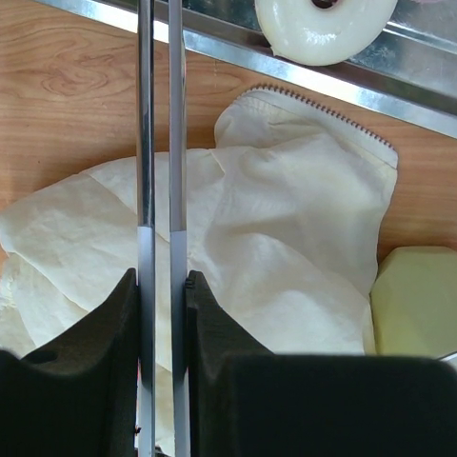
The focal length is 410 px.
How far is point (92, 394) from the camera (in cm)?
5.4
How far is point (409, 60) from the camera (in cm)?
23.2
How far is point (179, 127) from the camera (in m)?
0.134
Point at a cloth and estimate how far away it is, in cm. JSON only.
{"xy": [293, 181], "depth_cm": 24.0}
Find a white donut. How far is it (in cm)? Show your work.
Position in the image: (315, 35)
Edge pixels: (263, 32), (380, 32)
Size in pixels = 380 − 263 = 117 px
True size ≈ 5.8 cm
Depth = focal length × true size ÷ size in pixels = 410 × 5.8 ÷ 117 = 20.3 cm
